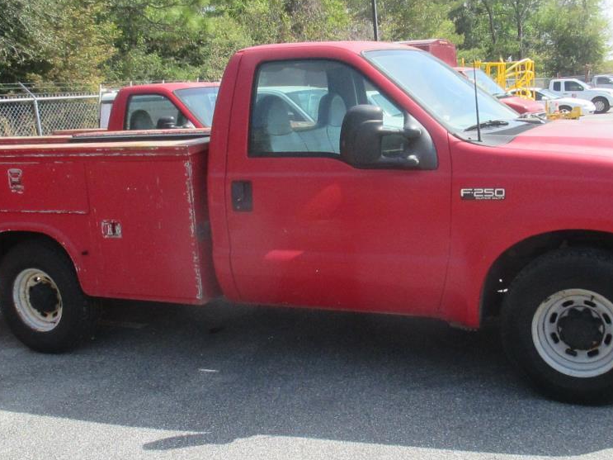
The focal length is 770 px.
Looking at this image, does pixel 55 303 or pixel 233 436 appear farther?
pixel 55 303

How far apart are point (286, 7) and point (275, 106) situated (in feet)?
106

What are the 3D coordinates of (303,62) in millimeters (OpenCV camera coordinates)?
(-18, -1010, 4641)

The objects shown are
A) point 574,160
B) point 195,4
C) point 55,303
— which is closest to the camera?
point 574,160

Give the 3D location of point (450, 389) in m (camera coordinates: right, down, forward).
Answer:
(0.85, 0.94, 4.45)

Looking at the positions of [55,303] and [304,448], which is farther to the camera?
[55,303]

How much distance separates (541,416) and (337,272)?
55.2 inches

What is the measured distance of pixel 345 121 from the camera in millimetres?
4149

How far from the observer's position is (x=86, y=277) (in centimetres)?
536

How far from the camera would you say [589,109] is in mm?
31926

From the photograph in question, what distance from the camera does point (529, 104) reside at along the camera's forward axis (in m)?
14.7

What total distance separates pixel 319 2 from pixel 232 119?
103 ft

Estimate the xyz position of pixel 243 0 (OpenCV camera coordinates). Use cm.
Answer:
(-273, -1004, 3386)

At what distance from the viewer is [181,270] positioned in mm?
4956

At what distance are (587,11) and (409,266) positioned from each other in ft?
215

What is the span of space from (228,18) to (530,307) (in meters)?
28.9

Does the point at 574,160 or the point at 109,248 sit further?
the point at 109,248

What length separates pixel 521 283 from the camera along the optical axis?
4103 millimetres

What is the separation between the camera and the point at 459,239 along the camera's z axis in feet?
13.7

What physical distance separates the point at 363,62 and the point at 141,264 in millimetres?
1969

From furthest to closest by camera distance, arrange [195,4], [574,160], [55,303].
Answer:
[195,4] > [55,303] > [574,160]

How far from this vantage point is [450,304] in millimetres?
4300

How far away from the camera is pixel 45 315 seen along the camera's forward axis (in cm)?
573
